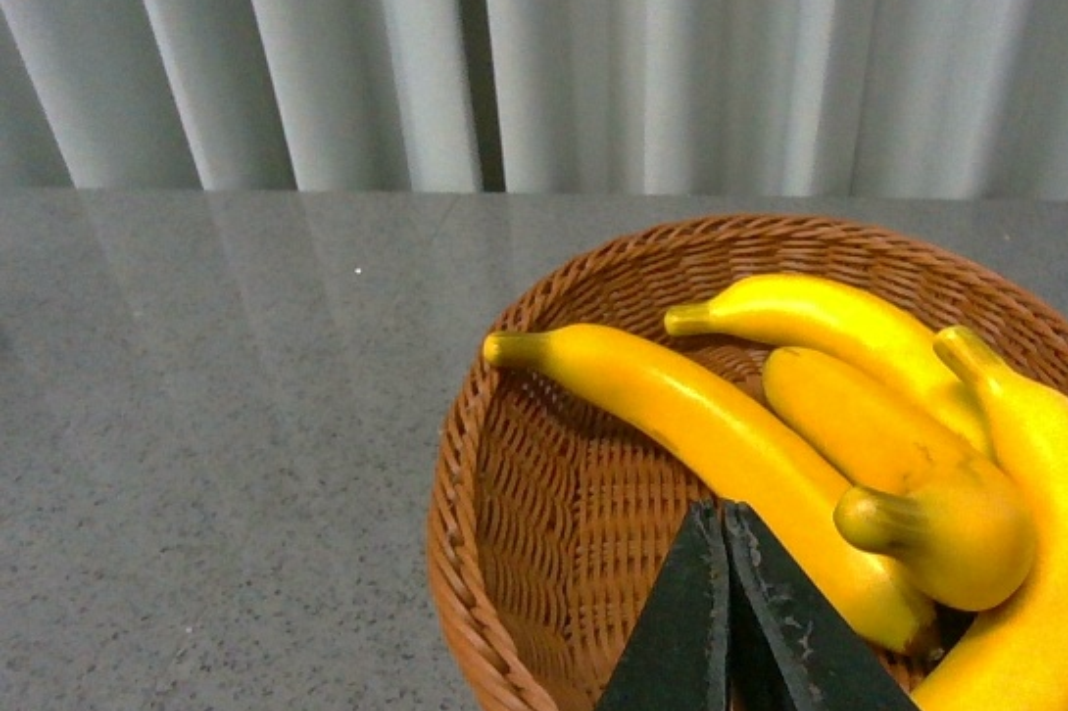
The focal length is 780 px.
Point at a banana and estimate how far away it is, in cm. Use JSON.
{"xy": [737, 447], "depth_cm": 30.0}
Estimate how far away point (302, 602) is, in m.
0.295
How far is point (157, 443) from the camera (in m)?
0.372
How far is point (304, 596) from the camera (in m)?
0.297
